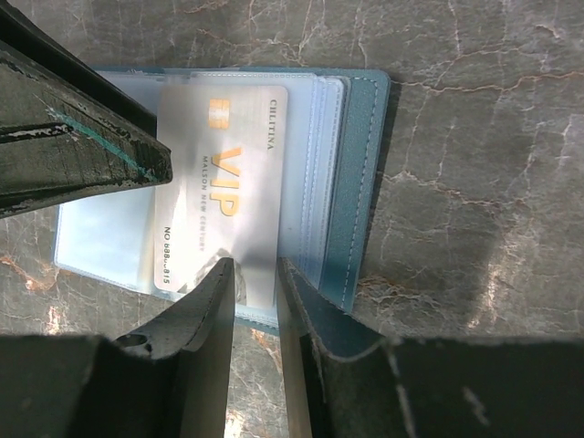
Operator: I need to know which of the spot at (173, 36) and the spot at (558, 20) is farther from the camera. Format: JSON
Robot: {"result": "spot at (173, 36)"}
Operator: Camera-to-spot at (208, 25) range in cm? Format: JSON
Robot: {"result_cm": 16.7}
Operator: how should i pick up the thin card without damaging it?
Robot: grip it gently by the edges
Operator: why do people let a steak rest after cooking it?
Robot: resting helps the meat hold onto its juices when you cut it.
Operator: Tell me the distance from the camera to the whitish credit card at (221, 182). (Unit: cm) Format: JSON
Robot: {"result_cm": 15.3}
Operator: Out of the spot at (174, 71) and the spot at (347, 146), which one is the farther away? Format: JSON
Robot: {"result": "spot at (174, 71)"}
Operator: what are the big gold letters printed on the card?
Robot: vip
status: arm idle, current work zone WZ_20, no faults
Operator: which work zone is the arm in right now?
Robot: WZ_20
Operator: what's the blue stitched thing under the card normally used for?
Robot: it looks like a wallet or card holder, used for carrying cards.
